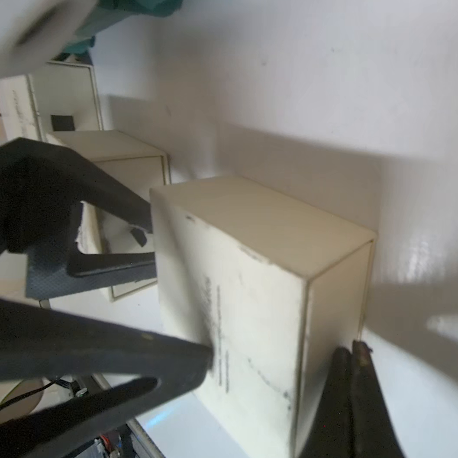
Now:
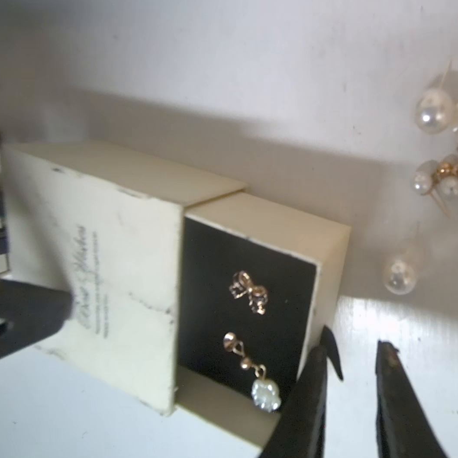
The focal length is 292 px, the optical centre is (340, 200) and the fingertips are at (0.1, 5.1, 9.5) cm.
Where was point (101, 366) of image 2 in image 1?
[225, 416]
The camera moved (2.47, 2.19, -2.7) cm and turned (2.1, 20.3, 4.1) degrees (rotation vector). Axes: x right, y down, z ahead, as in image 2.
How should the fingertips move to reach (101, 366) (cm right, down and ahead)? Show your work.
Same point in image 1: (225, 416)
Lens distortion: small
Without the rotation = (225, 416) rotated by (-2.1, -20.3, -4.1) degrees = (95, 502)
Shift in y = 502 - 366 = 136 px
Pixels from centre = 502 - 200 = 302 px
Depth = (focal length · move down - pixels from centre · move ahead) / shift = (292 · 2.19 - 302 · (-2.7)) / 136 = (639.48 - (-815.4)) / 136 = 1454.88 / 136 = 10.7 cm
Right of the camera ≈ -8.8 cm
Down from the camera ≈ 5.7 cm
Offset = (right, down, depth) - fingertips = (-8.8, 5.7, 10.7) - (0.1, 5.1, 9.5) = (-8.9, 0.6, 1.2) cm
Between the fingers? no
